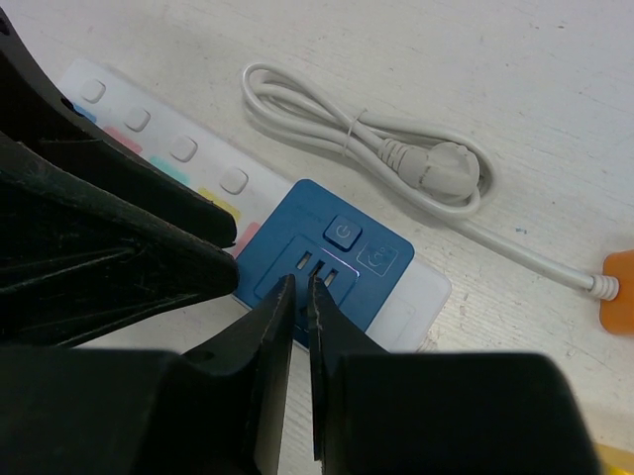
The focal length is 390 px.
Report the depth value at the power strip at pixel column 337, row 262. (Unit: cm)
Approximately 15.6 cm.

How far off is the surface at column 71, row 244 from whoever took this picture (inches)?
Approximately 4.4 in.

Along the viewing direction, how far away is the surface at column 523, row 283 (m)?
Approximately 0.237 m.

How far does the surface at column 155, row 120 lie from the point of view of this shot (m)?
Approximately 0.257 m.

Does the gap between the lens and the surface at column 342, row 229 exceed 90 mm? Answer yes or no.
Yes.

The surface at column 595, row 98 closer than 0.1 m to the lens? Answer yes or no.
No.

